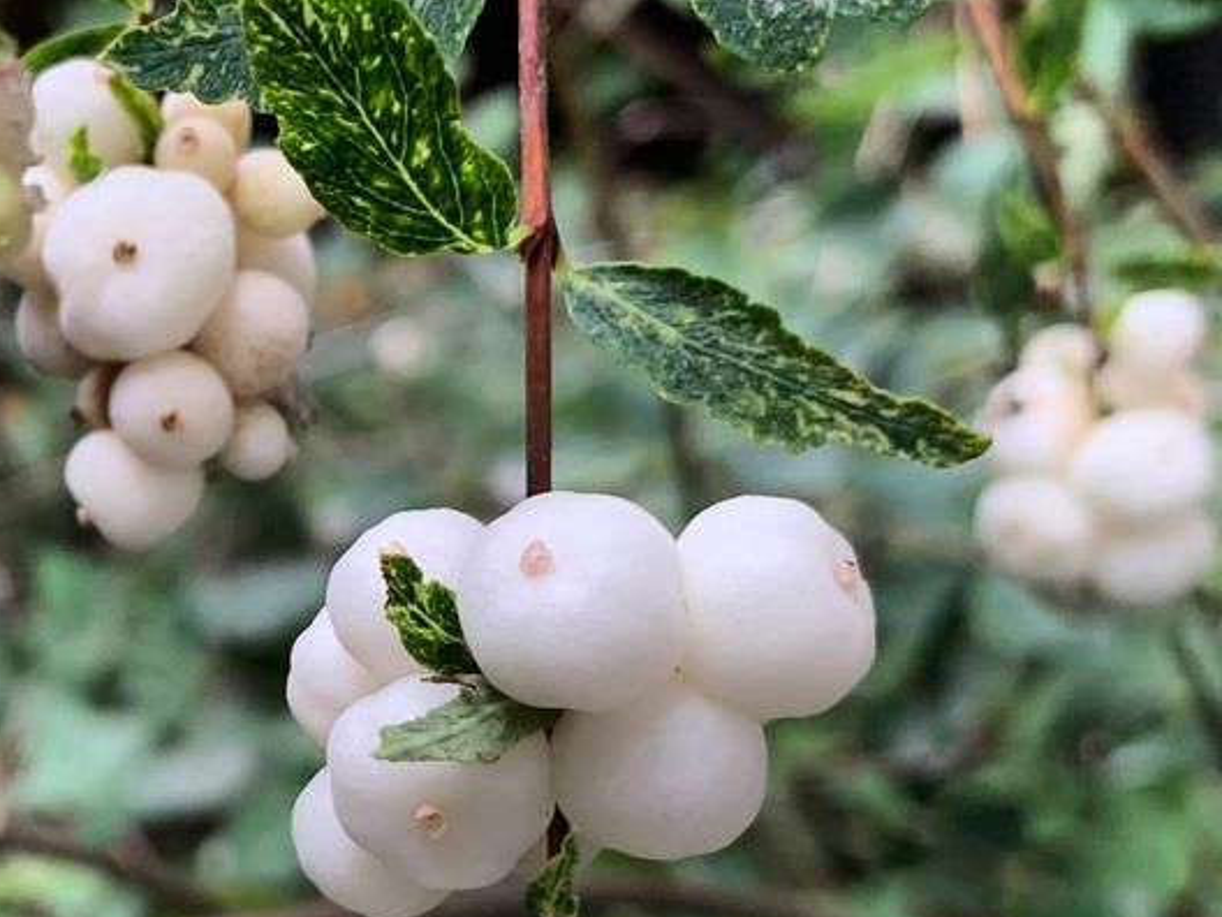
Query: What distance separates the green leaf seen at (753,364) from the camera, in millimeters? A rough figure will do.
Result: I'd say 144mm.
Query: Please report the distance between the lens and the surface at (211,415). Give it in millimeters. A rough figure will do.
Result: Estimated at 174mm.
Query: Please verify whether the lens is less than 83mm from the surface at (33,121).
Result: no
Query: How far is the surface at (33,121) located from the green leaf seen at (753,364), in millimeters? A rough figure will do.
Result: That's roughly 55mm.
